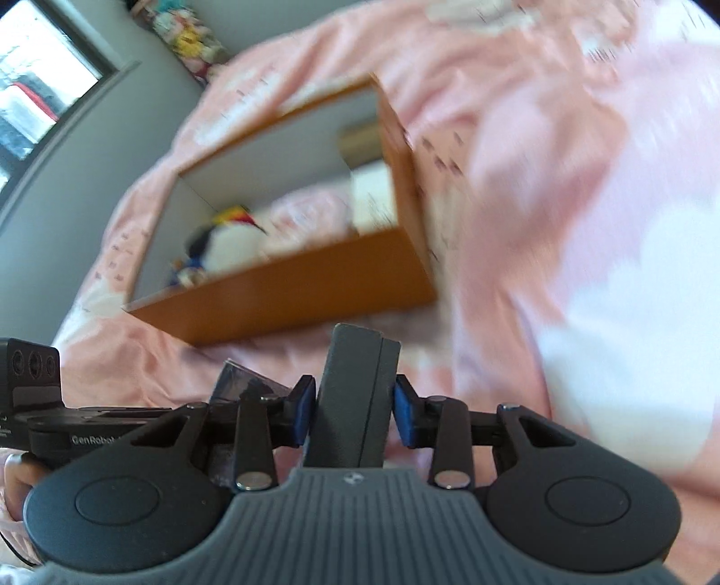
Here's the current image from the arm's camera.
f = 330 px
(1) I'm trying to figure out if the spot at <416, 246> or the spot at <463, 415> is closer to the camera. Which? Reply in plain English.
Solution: From the camera's viewpoint, the closer of the spot at <416, 246> and the spot at <463, 415> is the spot at <463, 415>.
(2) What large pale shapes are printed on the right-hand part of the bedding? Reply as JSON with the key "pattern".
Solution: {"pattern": "white clouds"}
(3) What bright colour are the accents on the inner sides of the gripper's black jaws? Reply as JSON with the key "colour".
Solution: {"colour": "blue"}
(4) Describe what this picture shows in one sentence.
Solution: A black and grey gripper is over a rumpled, mostly pink cover, with an open box of soft-looking items beyond it and a window to the left.
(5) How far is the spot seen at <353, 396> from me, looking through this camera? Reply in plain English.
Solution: The spot seen at <353, 396> has a depth from the camera of 11.7 cm.
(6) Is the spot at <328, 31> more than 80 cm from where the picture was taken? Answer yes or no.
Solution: No
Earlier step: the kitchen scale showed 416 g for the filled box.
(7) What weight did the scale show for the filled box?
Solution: 416 g
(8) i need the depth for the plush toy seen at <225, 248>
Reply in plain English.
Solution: The photo places the plush toy seen at <225, 248> at a depth of 31.3 cm.
